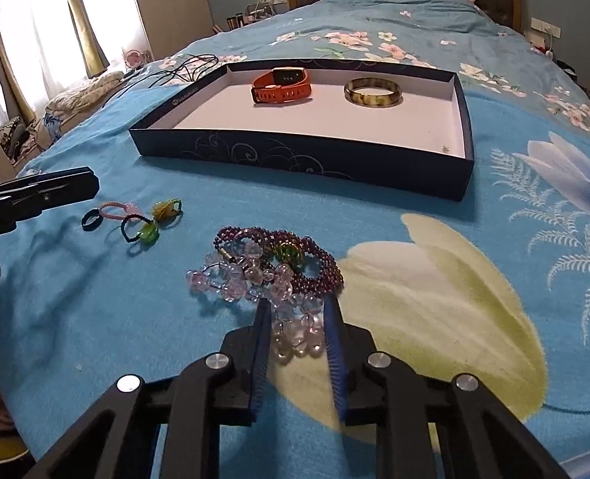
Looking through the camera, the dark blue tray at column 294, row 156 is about 0.19m away.
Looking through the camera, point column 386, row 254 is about 0.15m away.
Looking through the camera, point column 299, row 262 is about 0.15m away.
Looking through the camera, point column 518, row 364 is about 0.09m away.
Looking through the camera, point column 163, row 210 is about 0.19m away.
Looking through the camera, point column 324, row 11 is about 1.28m away.
